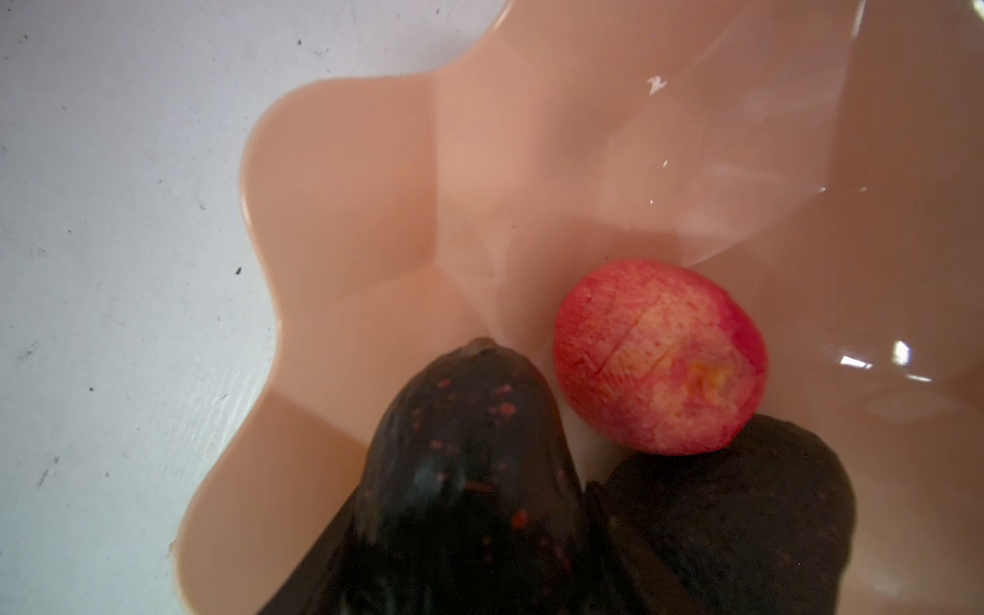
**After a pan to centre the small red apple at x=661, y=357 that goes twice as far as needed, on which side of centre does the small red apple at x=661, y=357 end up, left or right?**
left

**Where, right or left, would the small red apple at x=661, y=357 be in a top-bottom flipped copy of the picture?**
right

